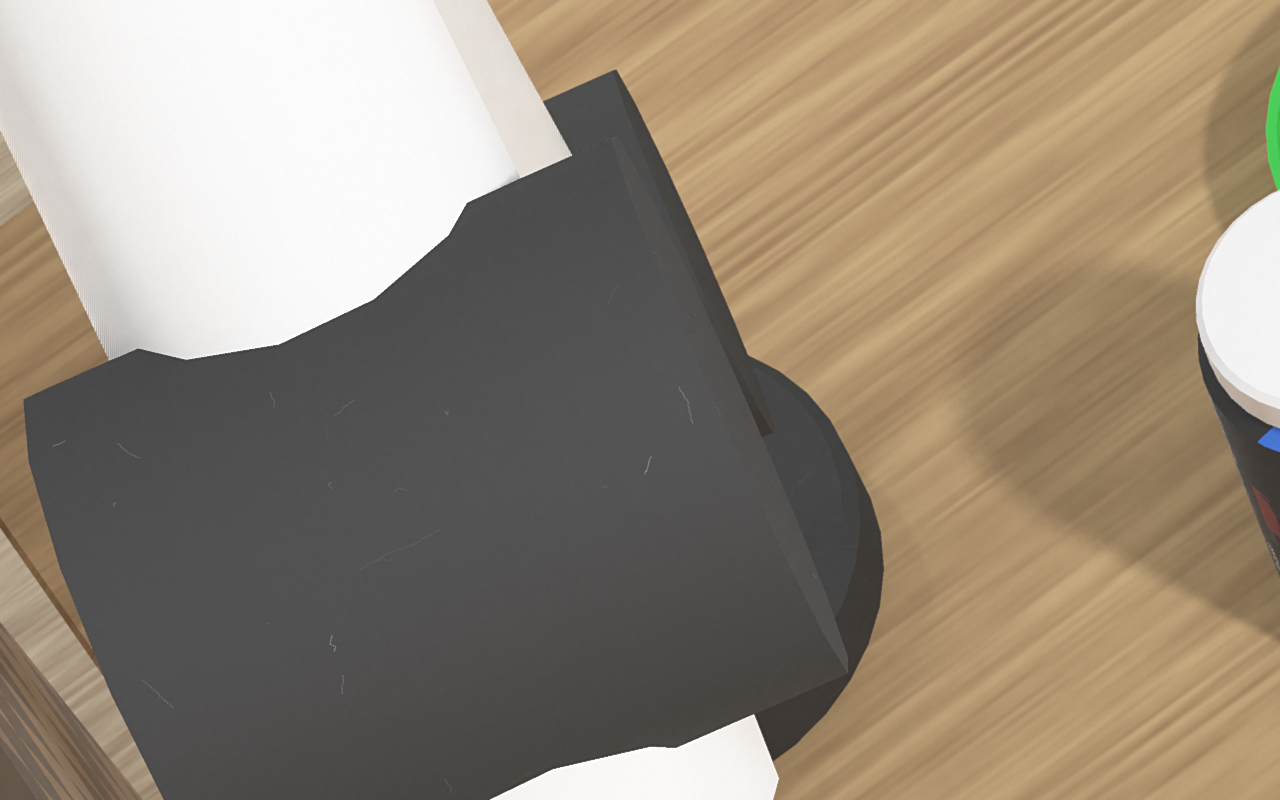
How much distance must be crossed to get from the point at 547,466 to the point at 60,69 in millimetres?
120

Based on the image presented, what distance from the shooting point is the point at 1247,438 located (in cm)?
138.1

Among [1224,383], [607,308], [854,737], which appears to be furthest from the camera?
[854,737]

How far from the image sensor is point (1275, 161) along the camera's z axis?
1.52 m

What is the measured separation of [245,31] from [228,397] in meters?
0.07

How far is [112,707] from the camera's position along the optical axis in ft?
8.44

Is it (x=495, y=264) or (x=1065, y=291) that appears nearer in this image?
(x=495, y=264)

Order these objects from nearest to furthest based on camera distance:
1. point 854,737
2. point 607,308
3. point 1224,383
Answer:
point 607,308
point 1224,383
point 854,737

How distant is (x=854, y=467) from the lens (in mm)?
1533

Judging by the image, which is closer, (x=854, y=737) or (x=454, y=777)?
(x=454, y=777)

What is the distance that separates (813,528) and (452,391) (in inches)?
23.34

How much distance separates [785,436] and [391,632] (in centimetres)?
61.1

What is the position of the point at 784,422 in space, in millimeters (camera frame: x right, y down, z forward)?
(41, 6, 1534)

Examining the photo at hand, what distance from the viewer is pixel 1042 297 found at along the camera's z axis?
157.3cm

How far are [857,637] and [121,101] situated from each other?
592 mm

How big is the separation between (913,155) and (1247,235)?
0.24 meters

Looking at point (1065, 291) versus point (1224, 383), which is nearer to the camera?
point (1224, 383)

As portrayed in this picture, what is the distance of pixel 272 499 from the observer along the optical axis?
0.93 meters

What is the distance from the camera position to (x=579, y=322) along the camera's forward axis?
927mm

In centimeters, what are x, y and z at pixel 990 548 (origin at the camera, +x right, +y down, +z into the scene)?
(10.0, 4.2, 153.5)

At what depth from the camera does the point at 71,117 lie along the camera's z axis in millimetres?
963

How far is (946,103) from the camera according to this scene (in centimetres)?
161.9

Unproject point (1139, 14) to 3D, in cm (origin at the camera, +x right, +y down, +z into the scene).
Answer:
(14.9, -11.5, 161.5)
